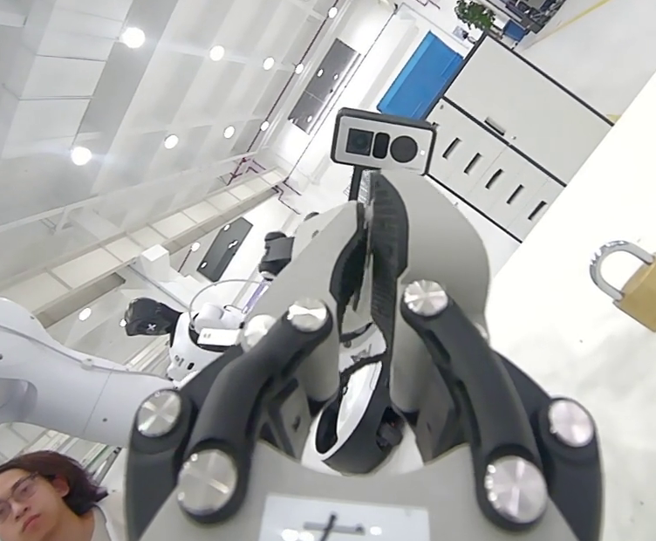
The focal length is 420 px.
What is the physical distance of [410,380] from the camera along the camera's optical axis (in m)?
0.094

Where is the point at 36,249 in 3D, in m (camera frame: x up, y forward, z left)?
(0.203, 4.339, 3.018)

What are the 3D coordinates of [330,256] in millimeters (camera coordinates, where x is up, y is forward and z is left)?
(4, 109, -1)

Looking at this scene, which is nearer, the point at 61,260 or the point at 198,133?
the point at 61,260

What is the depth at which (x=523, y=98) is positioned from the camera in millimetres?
1792

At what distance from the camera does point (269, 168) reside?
6.383 m

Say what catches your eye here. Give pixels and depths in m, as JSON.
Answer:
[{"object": "padlock", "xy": [647, 284], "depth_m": 0.255}]

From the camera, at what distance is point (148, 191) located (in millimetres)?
5318

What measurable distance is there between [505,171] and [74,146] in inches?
153.98

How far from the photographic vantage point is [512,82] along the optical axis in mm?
1784

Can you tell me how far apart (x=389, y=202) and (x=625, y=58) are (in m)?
3.281

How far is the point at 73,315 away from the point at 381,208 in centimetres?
552.0

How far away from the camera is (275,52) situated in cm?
573.1

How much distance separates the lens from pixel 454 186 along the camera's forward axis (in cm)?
209.9

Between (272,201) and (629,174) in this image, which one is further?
(272,201)

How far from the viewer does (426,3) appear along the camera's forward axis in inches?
217.14

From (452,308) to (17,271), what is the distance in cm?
529.9

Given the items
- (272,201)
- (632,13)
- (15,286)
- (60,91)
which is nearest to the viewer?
(632,13)
